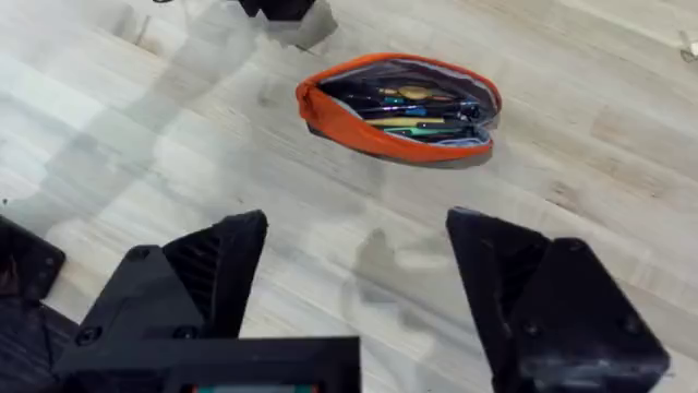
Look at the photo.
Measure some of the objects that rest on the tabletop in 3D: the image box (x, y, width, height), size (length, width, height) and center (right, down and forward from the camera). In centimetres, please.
orange pencil case: [296, 53, 206, 110], [21.1, 9.5, 9.9], [5.4, -9.0, 44.3] cm

